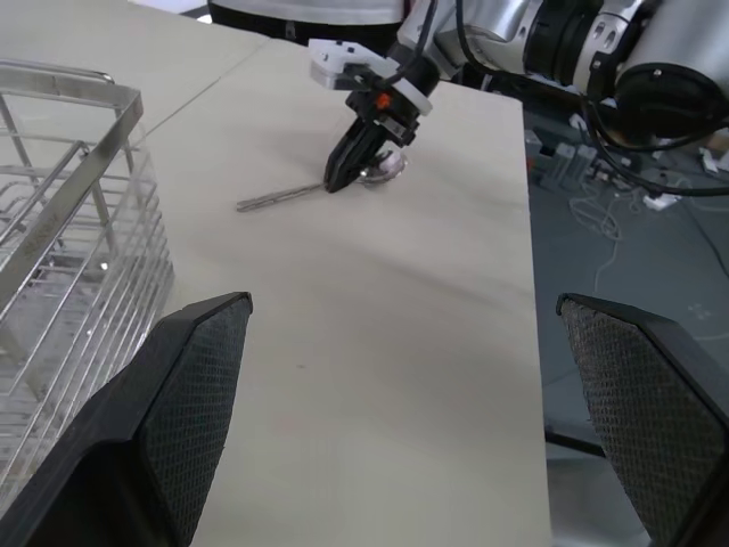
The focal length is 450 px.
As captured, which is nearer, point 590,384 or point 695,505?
point 695,505

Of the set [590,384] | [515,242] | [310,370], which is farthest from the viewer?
[515,242]

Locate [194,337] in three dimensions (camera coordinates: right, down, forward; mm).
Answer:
(-28, 10, 72)

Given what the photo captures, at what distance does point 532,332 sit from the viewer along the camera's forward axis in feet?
1.104

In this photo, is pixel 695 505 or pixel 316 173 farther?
pixel 316 173

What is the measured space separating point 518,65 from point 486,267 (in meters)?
0.160

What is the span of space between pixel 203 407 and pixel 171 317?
1.7 cm

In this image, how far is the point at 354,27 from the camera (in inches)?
30.79

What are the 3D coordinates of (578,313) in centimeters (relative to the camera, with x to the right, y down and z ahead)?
(4.6, 0.9, 9.8)

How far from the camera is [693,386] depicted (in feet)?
0.205

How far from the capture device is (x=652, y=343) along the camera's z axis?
0.072 metres

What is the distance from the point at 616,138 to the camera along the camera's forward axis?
1.068ft

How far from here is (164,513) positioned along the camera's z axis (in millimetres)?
62

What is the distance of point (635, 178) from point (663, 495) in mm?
331

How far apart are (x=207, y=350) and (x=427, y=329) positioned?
25.6 cm

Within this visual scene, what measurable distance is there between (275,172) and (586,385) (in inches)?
14.86

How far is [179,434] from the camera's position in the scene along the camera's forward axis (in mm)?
65

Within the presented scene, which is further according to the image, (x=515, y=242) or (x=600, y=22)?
(x=515, y=242)

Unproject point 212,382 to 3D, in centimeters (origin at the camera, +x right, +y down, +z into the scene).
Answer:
(-2.7, 1.9, 7.8)

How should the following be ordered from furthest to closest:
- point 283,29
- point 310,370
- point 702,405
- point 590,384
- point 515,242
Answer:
point 283,29, point 515,242, point 310,370, point 590,384, point 702,405

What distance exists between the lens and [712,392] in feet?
0.201

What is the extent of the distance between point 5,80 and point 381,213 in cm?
28.0

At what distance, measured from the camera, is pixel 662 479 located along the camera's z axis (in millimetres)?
68
